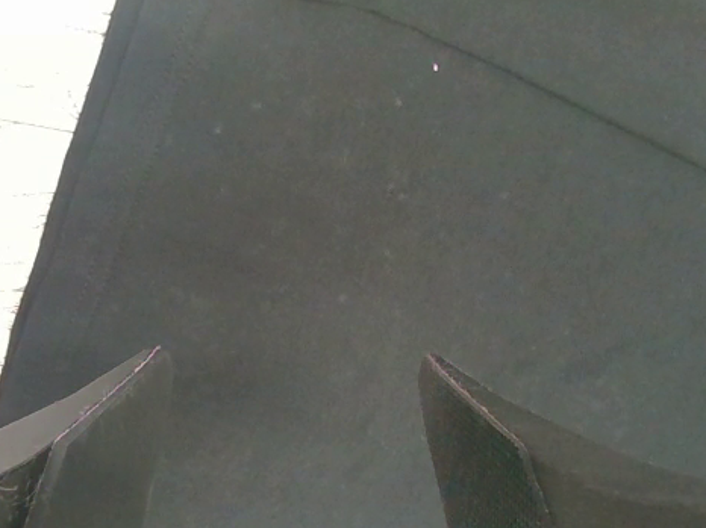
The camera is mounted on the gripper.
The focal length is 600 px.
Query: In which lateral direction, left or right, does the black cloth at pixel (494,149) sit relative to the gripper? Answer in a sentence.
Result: Relative to the end effector, the black cloth falls on the right.
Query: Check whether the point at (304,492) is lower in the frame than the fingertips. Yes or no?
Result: Yes.
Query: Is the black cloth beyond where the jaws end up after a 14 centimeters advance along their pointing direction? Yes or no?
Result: no
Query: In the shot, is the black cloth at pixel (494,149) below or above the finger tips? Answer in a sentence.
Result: The black cloth at pixel (494,149) appears above the finger tips in the shot.
